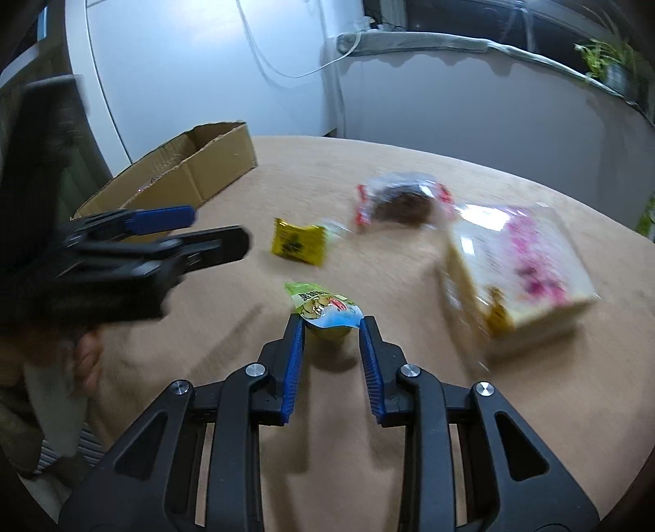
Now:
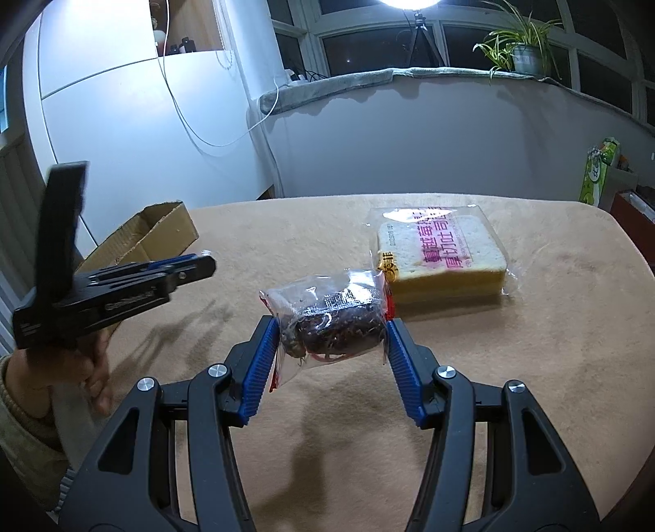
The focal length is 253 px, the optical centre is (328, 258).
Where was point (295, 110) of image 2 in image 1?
[375, 56]
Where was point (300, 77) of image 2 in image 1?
[379, 26]
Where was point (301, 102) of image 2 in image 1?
[383, 49]
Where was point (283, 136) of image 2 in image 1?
[357, 80]
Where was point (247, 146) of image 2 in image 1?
[316, 83]
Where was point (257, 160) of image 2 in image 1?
[324, 100]
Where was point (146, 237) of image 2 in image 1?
[193, 156]
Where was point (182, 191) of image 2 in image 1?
[240, 116]
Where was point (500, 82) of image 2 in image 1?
[592, 90]
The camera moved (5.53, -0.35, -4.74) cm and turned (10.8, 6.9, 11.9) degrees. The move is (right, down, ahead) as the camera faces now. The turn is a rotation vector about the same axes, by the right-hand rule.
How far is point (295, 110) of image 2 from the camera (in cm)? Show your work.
Match in image 1: (375, 56)
Lens distortion: too large to triangulate
Depth by eye ≈ 67.5 cm
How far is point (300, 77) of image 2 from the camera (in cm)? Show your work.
Match in image 1: (379, 26)
Lens distortion: too large to triangulate
Depth by eye ≈ 87.6 cm
